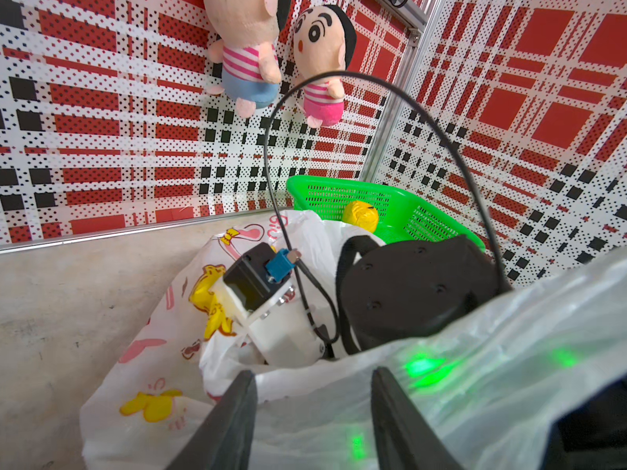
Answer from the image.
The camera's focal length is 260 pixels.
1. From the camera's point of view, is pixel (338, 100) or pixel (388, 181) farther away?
Pixel (388, 181).
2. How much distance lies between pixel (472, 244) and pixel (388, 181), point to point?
Approximately 73.5 cm.
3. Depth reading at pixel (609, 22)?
Approximately 47.7 cm.
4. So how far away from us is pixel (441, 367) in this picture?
Approximately 9.3 cm.
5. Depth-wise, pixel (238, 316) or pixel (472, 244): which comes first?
Pixel (472, 244).
